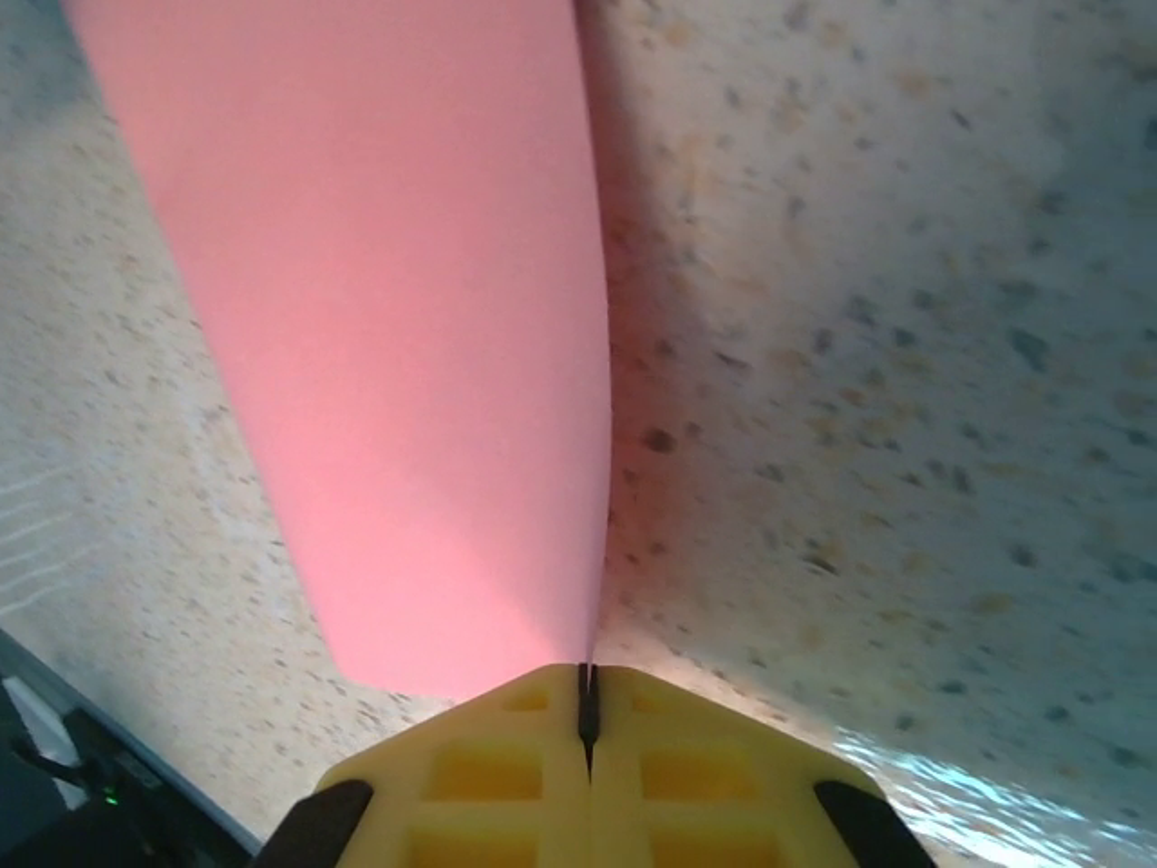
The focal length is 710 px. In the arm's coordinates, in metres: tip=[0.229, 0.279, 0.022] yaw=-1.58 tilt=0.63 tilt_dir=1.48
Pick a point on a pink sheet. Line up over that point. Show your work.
Pink sheet: pixel (367, 172)
Going straight down, the gripper lands at: (654, 639)
Error right in the image ≈ -0.050 m
Error up in the image ≈ 0.065 m
Image right, in the arm's axes = (cos(yaw), sin(yaw)) = (cos(-1.58), sin(-1.58)) = (-0.009, -1.000)
Image up, in the arm's axes = (-sin(yaw), cos(yaw)) = (1.000, -0.009)
Move = error right * image right + error up * image up = -0.050 * (-0.009, -1.000) + 0.065 * (1.000, -0.009) = (0.065, 0.049) m
New position = tip + move = (0.229, 0.279) + (0.065, 0.049) = (0.294, 0.328) m
Length of the move = sqrt(0.065^2 + 0.049^2) = 0.081 m
Lined up to begin with (within 0.02 m)? 0.081 >= 0.02, so no
